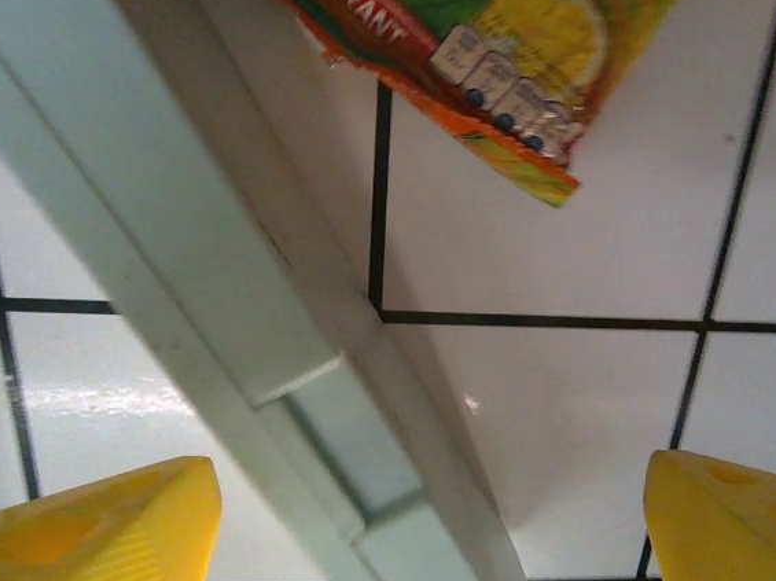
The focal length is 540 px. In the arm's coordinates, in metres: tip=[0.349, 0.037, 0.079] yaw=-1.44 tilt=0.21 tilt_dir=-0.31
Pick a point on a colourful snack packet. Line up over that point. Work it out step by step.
Colourful snack packet: at (507, 29)
Spot straight below the gripper: (422, 444)
Gap right in the image: about 0.020 m
Gap up in the image: about 0.076 m
Image right, in the arm's axes = (cos(yaw), sin(yaw)) = (cos(-1.44), sin(-1.44)) = (0.130, -0.991)
Image up, in the arm's axes = (-sin(yaw), cos(yaw)) = (0.991, 0.130)
Move = gap right * image right + gap up * image up = 0.020 * (0.130, -0.991) + 0.076 * (0.991, 0.130) = (0.078, -0.010) m
New position = tip + move = (0.349, 0.037) + (0.078, -0.010) = (0.427, 0.027) m
Length of the move = sqrt(0.078^2 + (-0.010)^2) = 0.079 m
Lined up before the move (within 0.02 m)? 0.079 >= 0.02, so no
